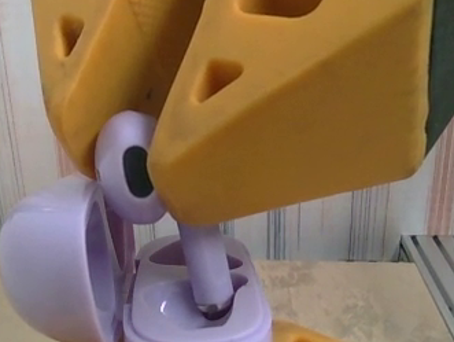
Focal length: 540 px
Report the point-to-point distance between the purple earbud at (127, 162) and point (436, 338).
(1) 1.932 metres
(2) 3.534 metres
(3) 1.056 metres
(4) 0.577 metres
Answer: 4
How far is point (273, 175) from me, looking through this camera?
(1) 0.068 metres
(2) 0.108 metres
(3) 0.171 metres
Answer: 1
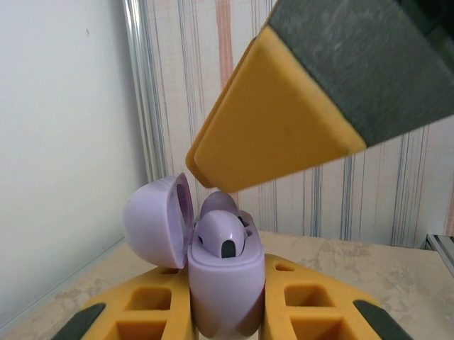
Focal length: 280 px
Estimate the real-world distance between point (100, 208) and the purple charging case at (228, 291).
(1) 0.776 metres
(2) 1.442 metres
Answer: 1
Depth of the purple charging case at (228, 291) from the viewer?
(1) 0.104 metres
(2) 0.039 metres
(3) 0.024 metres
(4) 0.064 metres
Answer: 4
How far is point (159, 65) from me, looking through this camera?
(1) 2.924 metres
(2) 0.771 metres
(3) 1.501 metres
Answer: 2
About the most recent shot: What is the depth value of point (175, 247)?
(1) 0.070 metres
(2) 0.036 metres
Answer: 1
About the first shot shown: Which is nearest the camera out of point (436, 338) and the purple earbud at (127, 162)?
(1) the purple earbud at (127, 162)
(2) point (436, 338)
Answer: 1
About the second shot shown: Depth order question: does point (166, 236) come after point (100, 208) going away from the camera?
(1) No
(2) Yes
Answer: 1
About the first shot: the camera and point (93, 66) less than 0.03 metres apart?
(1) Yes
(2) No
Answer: 2
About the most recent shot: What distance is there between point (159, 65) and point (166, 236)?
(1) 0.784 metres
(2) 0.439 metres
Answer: 1
